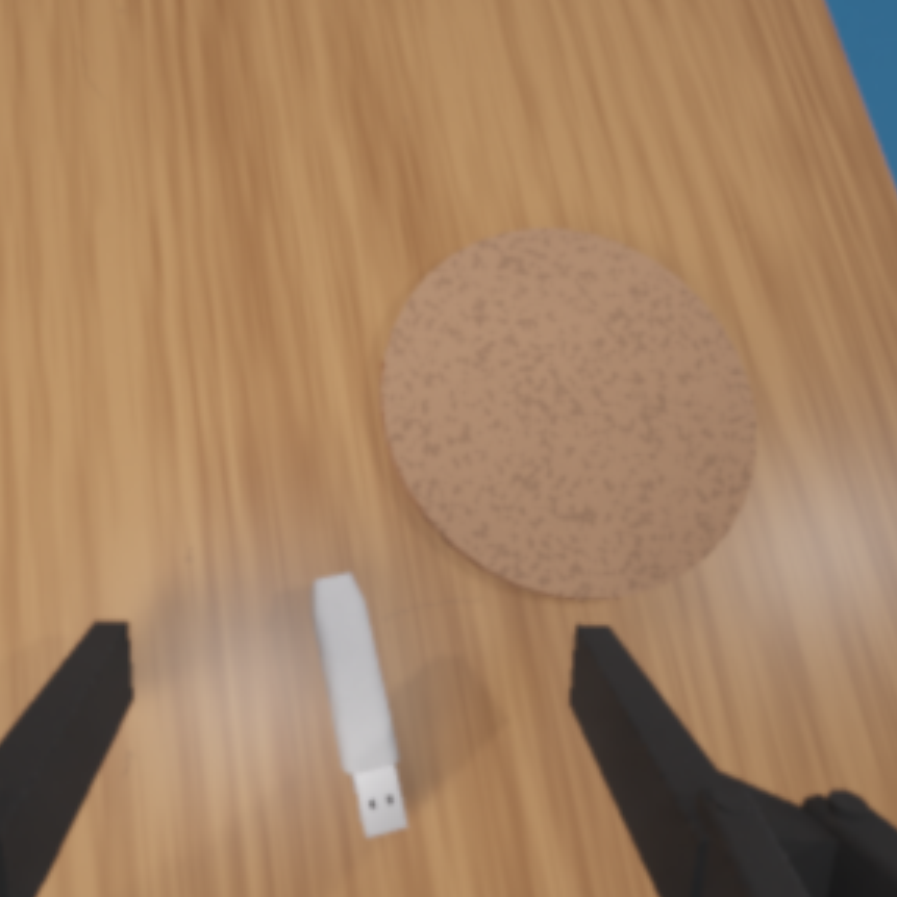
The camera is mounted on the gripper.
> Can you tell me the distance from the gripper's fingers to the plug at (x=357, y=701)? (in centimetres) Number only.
0.8
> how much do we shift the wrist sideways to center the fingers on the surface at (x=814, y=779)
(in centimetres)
right 10.3
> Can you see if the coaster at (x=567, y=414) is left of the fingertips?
no
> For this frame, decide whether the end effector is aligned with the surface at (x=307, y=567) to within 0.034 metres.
yes
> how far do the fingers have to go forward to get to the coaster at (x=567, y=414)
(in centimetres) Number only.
4.4
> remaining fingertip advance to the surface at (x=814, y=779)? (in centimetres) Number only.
1.2
